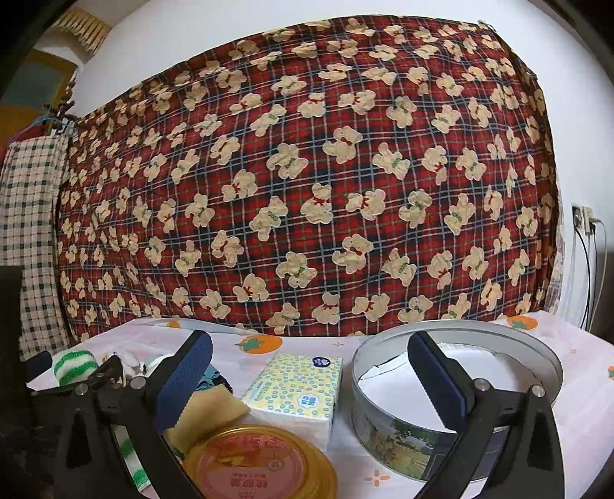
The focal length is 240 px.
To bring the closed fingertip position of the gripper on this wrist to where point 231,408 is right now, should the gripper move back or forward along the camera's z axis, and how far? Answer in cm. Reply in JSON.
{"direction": "forward", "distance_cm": 4.2}

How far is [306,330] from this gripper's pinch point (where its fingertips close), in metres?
0.36

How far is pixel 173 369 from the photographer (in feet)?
0.24

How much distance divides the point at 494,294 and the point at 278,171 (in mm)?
547

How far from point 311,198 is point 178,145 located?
35.7 cm

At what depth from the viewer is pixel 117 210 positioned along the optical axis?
482 millimetres

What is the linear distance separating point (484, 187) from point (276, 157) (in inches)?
17.08

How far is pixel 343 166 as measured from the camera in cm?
40.8

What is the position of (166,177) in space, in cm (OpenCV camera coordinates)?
(-32.9, -20.0, 44.5)

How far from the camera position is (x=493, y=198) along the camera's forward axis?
0.38 metres

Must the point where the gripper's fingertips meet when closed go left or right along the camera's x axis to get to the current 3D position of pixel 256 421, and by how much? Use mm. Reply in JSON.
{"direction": "left", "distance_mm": 51}

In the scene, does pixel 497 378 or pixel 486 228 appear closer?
pixel 497 378

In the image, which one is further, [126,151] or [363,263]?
[126,151]

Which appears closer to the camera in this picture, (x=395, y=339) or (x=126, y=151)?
(x=395, y=339)

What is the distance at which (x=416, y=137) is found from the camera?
38.5cm

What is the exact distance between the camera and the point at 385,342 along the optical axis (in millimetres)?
325

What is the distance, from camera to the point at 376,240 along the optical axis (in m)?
0.41

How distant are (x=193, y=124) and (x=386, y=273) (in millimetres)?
552

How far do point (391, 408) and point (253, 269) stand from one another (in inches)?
13.61

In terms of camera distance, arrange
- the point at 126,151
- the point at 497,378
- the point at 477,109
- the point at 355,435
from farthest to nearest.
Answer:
the point at 126,151
the point at 477,109
the point at 497,378
the point at 355,435

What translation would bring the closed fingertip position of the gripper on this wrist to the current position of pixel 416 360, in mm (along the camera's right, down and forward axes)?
(48, 7, -35)

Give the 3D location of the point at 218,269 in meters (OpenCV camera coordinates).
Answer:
(-0.188, 0.010, 0.461)

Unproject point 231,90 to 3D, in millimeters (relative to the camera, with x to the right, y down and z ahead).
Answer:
(-185, -415, 425)

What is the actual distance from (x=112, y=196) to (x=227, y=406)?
2.202ft

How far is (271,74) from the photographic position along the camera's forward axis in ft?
1.34

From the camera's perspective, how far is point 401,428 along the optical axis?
0.14 meters

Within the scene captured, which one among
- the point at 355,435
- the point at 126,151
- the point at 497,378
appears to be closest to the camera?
the point at 355,435
